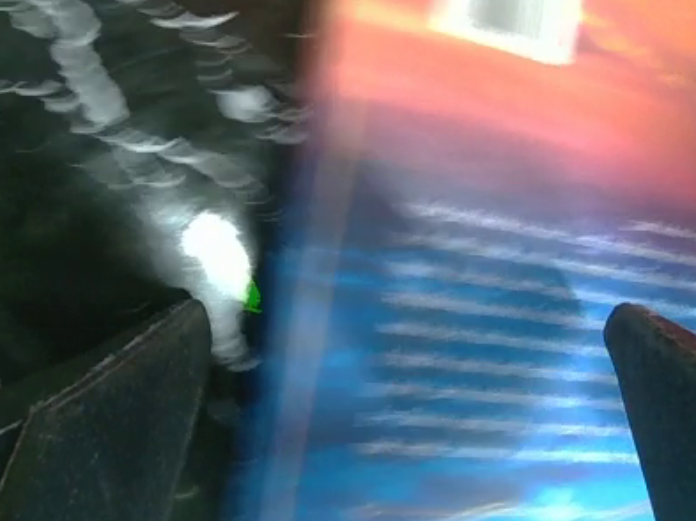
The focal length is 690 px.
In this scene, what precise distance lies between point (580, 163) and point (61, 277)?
11.6cm

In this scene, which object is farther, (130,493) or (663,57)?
(663,57)

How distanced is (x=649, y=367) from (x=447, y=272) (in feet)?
0.153

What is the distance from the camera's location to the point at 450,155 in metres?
0.147

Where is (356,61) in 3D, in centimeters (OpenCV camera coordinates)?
(0.2, -4.1, 14.1)

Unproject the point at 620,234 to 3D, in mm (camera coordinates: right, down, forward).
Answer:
(66, -6, 161)

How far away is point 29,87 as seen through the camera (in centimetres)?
14.3

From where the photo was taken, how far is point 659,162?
0.163 meters

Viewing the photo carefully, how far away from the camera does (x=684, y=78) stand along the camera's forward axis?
6.47 inches

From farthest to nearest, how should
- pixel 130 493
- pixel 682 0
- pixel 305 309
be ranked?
pixel 682 0, pixel 305 309, pixel 130 493

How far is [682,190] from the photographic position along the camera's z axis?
16.6 centimetres

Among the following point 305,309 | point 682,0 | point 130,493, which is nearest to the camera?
point 130,493

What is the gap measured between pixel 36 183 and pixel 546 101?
110 mm

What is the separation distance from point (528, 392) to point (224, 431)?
71 mm

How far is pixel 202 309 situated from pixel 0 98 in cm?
5.7

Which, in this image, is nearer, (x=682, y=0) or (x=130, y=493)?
(x=130, y=493)

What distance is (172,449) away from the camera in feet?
0.426

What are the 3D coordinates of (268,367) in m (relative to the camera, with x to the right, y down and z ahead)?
(-0.016, 0.022, 0.146)

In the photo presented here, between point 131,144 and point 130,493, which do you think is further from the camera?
point 131,144

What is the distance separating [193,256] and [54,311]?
0.098 feet

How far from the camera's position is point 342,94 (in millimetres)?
141

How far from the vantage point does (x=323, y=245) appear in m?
0.143

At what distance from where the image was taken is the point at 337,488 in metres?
0.147
